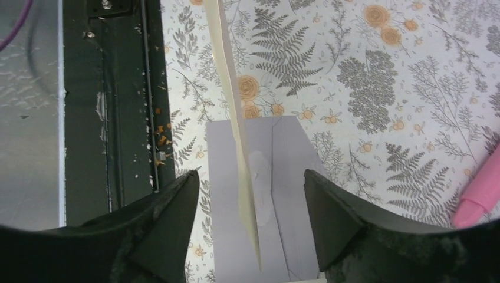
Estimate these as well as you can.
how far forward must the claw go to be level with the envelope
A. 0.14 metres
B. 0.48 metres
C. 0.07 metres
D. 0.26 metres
A
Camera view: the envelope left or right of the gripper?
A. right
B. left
A
